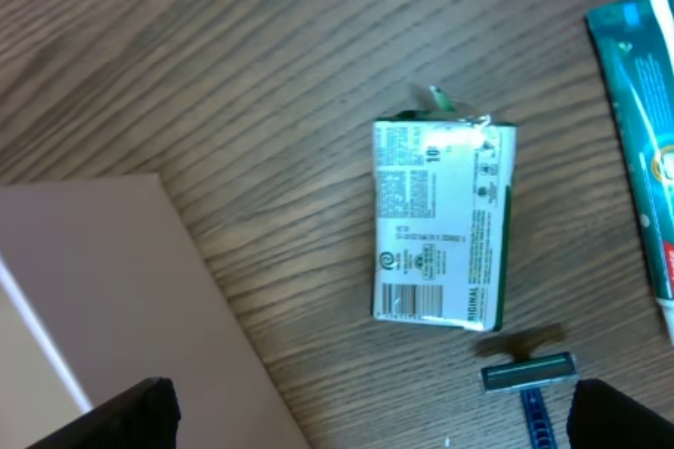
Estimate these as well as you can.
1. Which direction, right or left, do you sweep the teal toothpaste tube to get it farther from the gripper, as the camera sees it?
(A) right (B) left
A
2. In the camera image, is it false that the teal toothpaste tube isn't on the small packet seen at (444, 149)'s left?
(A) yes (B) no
B
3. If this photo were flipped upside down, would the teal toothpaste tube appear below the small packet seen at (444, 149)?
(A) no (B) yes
B
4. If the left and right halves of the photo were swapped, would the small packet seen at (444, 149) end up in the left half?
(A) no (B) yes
B
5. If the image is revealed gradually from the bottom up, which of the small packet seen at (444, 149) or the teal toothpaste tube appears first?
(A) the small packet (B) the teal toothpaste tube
A
